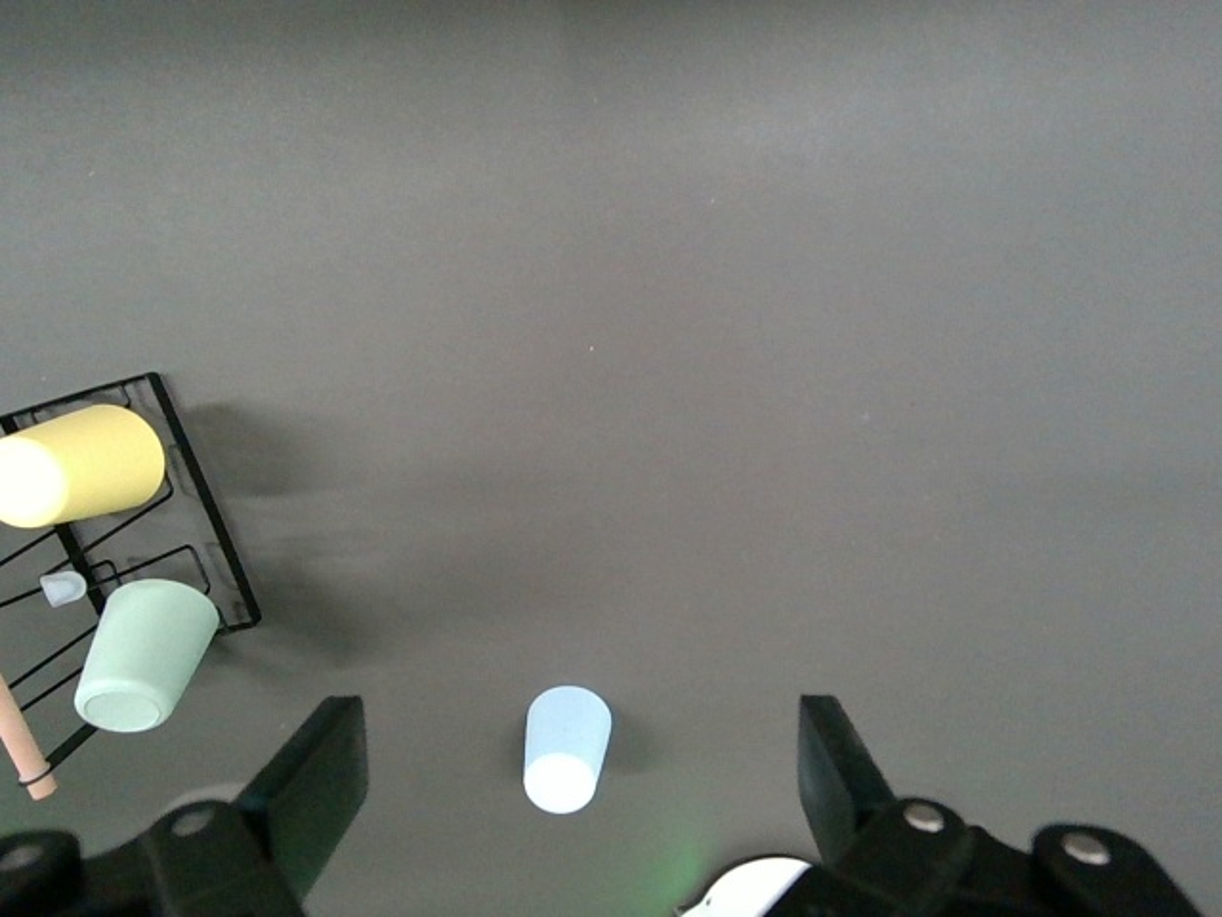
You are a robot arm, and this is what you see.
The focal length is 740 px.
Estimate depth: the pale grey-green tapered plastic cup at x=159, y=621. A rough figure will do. about 20 in
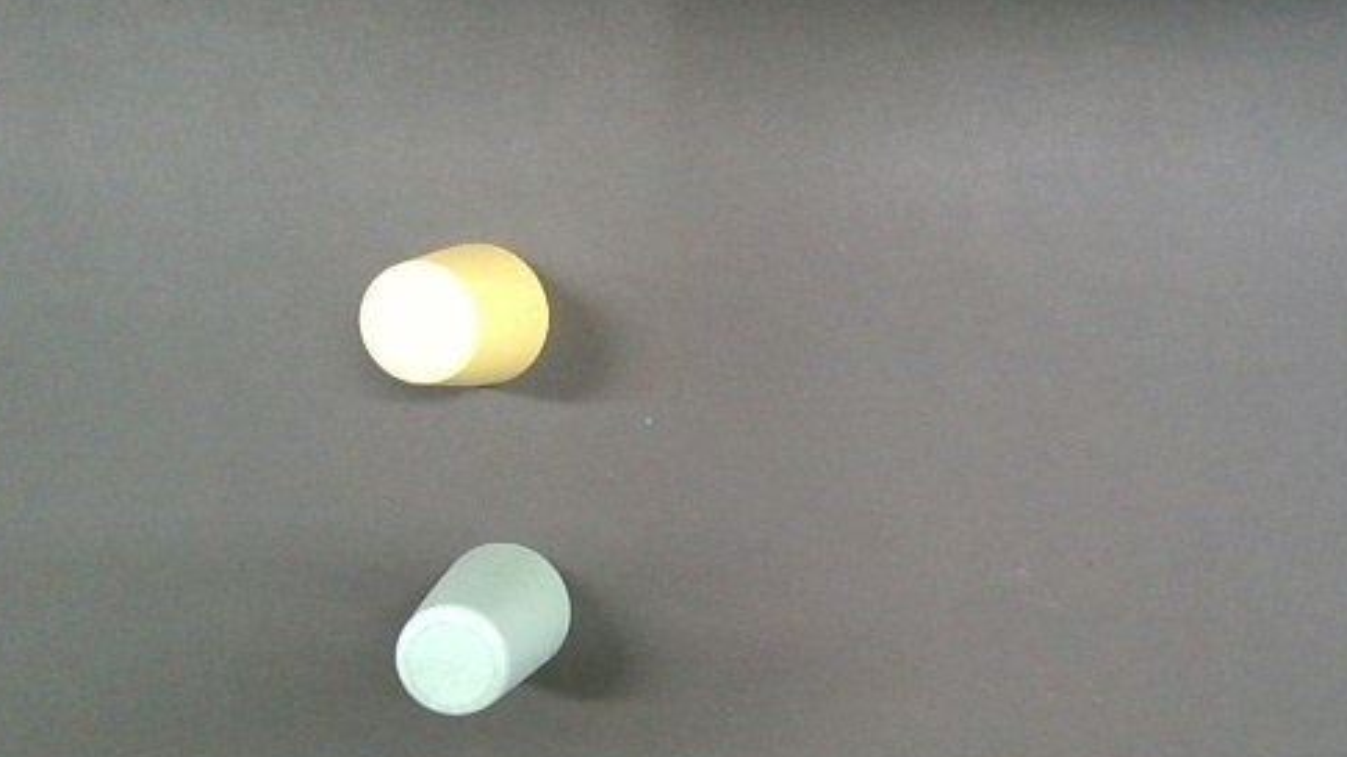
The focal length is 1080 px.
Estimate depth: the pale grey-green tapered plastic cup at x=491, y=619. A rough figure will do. about 20 in
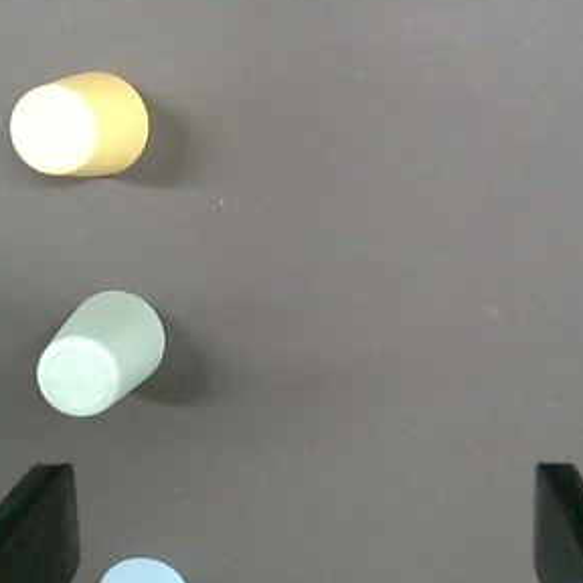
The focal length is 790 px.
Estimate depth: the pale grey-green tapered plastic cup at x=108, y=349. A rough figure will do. about 20 in
